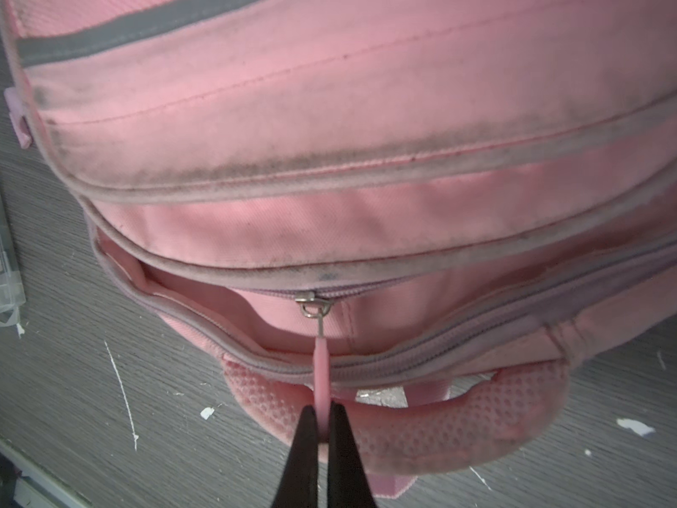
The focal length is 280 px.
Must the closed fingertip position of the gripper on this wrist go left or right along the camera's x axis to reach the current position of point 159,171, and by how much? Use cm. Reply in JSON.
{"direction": "left", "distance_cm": 5.5}

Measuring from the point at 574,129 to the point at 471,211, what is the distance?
0.031m

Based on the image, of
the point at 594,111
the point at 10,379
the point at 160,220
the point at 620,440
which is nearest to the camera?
the point at 594,111

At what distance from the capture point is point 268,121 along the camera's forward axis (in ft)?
0.280

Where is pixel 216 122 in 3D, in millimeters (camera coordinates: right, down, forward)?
(-39, -39, 89)

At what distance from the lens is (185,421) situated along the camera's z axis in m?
0.192

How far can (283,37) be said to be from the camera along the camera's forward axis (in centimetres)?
8.1

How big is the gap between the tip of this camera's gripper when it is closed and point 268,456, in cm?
11.5

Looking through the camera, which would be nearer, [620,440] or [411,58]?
[411,58]

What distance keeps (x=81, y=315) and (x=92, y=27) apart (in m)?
0.201

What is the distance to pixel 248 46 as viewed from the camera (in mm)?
84

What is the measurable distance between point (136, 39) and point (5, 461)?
1.191ft

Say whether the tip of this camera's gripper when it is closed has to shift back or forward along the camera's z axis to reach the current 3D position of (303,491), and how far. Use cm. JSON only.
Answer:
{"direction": "back", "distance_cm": 3.4}

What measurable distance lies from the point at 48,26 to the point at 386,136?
0.131 meters

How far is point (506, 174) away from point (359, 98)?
0.046 meters

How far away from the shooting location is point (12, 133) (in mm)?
218

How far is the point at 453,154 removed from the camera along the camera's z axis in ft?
0.260

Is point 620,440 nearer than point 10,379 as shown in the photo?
Yes

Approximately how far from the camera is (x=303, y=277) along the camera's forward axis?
0.093 m

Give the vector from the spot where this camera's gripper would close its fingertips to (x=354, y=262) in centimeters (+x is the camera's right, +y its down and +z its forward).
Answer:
(1.1, -4.8, -0.3)

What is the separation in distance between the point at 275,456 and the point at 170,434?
8.2cm

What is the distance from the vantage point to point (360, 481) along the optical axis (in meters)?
0.063

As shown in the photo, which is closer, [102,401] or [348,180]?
[348,180]

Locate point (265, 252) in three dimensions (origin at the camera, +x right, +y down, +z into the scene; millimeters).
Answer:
(-25, 0, 94)

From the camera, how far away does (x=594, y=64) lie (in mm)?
76

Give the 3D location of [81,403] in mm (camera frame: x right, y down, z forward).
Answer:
(-205, 112, 215)

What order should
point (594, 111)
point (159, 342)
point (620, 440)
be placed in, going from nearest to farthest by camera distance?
point (594, 111) < point (620, 440) < point (159, 342)
